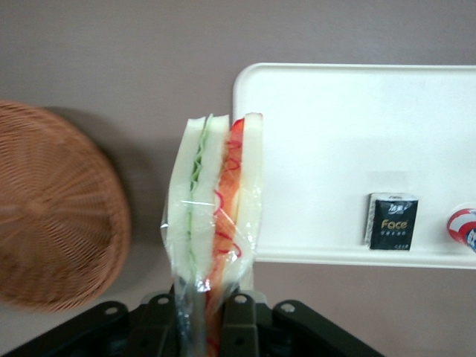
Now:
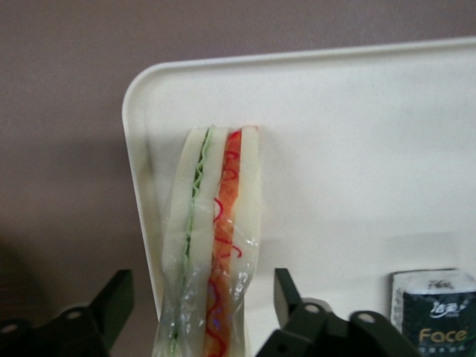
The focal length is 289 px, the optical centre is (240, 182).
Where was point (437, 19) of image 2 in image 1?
[405, 55]
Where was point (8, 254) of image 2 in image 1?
[150, 163]
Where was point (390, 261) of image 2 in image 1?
[371, 185]
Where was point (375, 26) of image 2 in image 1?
[374, 55]
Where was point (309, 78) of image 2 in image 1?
[337, 78]
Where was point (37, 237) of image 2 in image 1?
[169, 154]
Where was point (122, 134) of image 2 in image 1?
[231, 99]
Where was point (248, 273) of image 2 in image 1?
moved
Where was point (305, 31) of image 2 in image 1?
[338, 54]
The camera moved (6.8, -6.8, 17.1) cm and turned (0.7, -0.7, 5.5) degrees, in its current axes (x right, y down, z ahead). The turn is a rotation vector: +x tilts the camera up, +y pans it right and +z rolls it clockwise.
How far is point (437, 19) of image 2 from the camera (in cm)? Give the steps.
Same point in image 1: (405, 55)
Lens distortion: small
With the camera's turn undone = (405, 55) rotated by (-0.7, 0.7, -5.5) degrees = (396, 43)
Shift in x = 396 - 437 = -41 px
Pixels from centre = 396 - 240 = 156 px
Depth = (focal length * move right - pixels from centre * move ahead) / shift = (289 * 6.8 - 156 * 17.1) / (-41) = (1965.2 - 2667.6) / (-41) = -702.4 / (-41) = 17.1 cm
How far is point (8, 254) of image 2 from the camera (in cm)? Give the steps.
Same point in image 1: (150, 163)
Lens distortion: small
With the camera's turn undone = (150, 163) rotated by (-0.7, 0.7, -5.5) degrees = (153, 175)
Shift in x = 153 - 8 = 145 px
Pixels from centre = 153 - 240 = -87 px
Depth = (focal length * move right - pixels from centre * move ahead) / shift = (289 * 6.8 - (-87) * 17.1) / 145 = (1965.2 - (-1487.7)) / 145 = 3452.9 / 145 = 23.8 cm
